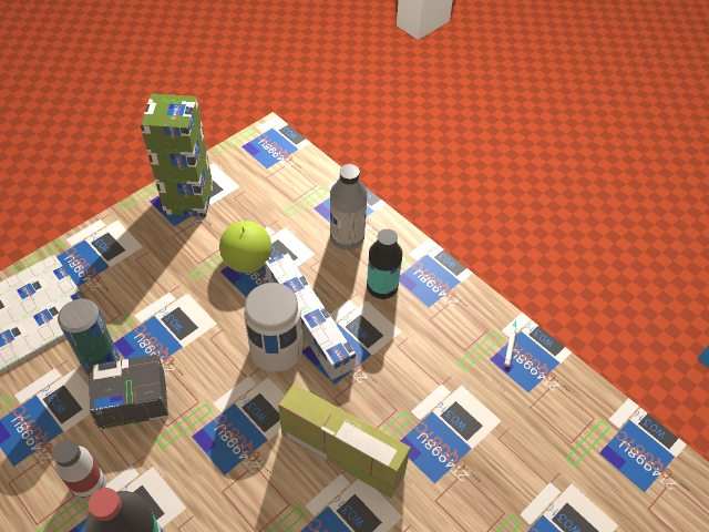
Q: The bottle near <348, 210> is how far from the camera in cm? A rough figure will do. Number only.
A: 115
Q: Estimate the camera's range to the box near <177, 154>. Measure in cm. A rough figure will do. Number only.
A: 115
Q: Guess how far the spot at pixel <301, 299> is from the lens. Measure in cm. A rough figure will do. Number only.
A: 112
